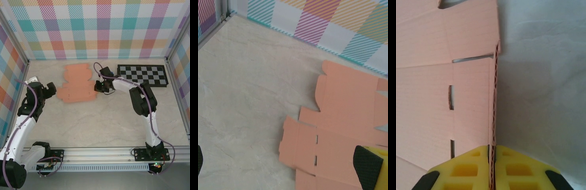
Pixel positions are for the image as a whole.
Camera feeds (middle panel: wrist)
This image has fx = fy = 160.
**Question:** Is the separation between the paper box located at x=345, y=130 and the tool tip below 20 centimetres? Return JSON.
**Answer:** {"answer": false}

